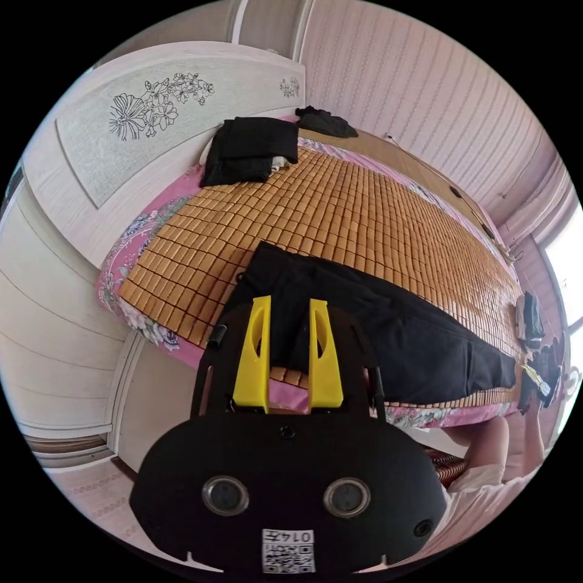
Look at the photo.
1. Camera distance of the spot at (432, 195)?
0.656 m.
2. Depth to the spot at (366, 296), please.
0.296 m.
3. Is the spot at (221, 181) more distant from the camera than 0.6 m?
No.
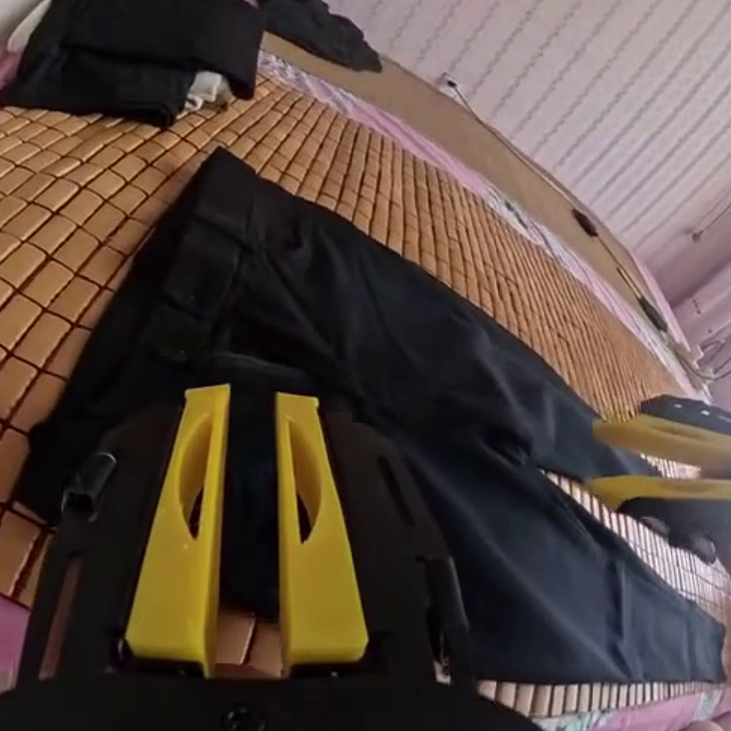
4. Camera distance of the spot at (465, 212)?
0.732 m.
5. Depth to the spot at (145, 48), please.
0.359 m.
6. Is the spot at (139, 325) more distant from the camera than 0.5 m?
No.
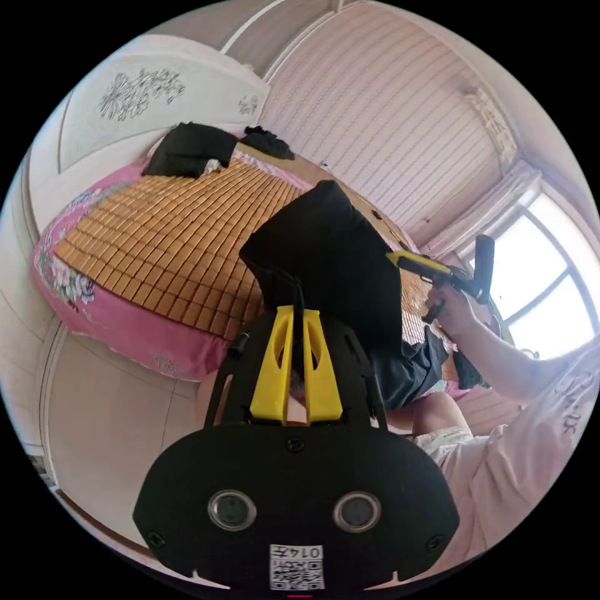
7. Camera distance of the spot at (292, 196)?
0.692 m.
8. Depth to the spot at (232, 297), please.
0.307 m.
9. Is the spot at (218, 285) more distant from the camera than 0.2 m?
Yes.
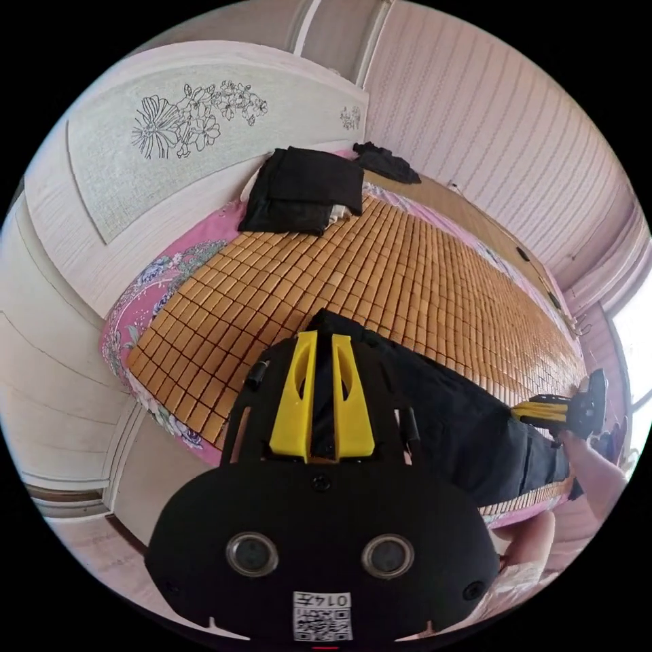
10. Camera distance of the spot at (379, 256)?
0.427 m.
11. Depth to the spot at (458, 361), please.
0.322 m.
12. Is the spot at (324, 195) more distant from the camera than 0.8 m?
No.
